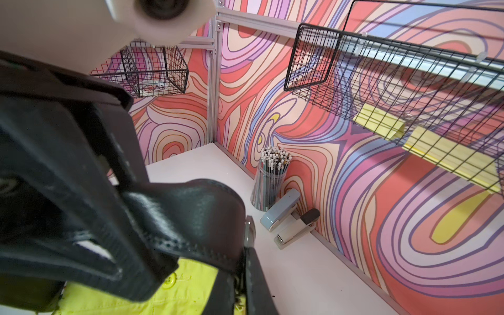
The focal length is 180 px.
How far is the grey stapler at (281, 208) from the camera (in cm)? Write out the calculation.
Actual size: about 15.1 cm
Opposite edges: (264, 226), (299, 192)
Size in pixels = sqrt((299 - 264)^2 + (226 - 192)^2) = 49 px
Depth = focal length * actual size / size in pixels = 180 * 15.1 / 49 = 55.5 cm
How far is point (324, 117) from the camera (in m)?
0.459
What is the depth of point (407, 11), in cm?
30.4
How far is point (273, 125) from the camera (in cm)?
58.6
